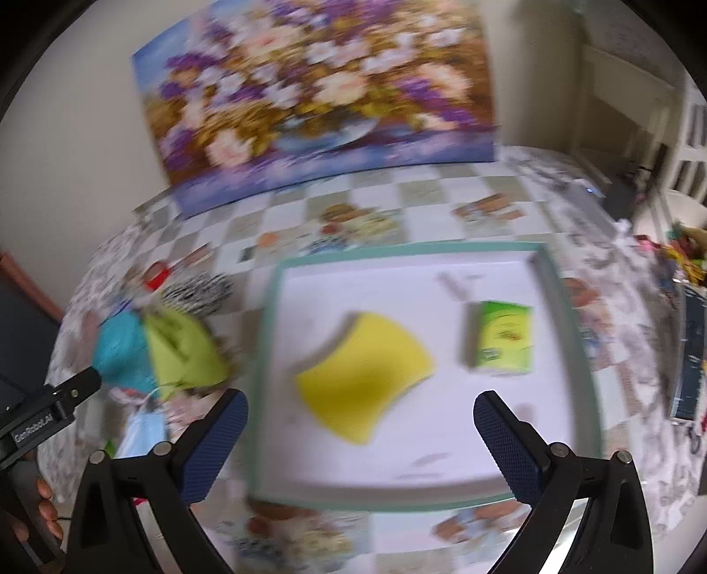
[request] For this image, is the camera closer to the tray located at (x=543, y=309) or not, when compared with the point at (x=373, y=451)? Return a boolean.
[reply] false
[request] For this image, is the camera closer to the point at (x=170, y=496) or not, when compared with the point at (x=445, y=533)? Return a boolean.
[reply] true
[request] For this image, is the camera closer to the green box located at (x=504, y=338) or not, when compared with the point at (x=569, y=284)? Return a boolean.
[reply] true
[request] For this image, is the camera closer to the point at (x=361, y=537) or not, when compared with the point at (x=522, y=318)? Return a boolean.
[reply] true
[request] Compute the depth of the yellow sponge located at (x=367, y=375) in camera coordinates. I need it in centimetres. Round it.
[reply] Its depth is about 20 cm.
